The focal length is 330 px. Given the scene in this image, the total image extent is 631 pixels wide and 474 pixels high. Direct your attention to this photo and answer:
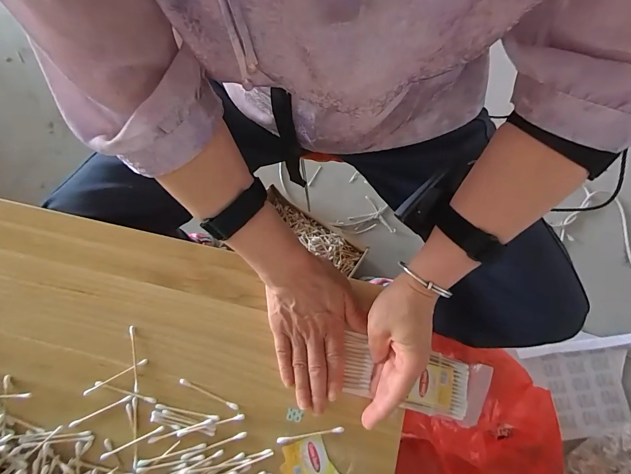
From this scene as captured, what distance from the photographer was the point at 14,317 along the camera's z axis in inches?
15.15

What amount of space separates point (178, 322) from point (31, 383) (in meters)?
0.170

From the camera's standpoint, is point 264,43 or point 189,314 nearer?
point 264,43

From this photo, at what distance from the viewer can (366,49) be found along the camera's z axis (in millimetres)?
200

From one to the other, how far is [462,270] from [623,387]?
2.884 feet

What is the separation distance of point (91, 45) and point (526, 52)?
0.293 meters

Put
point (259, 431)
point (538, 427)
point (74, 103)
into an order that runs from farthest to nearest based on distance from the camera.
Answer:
point (538, 427)
point (259, 431)
point (74, 103)

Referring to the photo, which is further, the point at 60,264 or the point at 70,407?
the point at 60,264

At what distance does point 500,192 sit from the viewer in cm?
27.6

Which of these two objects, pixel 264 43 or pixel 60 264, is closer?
pixel 264 43

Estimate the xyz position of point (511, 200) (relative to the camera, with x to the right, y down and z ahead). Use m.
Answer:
(0.163, -0.030, 0.273)

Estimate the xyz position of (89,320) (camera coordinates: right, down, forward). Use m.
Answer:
(-0.269, 0.099, 0.390)

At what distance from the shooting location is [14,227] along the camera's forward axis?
1.346 ft

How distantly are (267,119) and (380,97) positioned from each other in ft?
0.588

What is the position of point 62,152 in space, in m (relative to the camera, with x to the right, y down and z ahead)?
(-0.736, -0.246, 0.955)

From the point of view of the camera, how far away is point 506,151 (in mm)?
270

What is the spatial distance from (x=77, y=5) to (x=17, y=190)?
3.309ft

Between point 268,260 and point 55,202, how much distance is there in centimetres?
31.0

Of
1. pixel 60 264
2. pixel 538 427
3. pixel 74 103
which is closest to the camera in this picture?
pixel 74 103

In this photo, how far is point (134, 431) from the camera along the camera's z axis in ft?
1.172

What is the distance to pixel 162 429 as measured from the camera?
0.357m

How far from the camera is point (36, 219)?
0.412 m

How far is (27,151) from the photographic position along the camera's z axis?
96.4cm
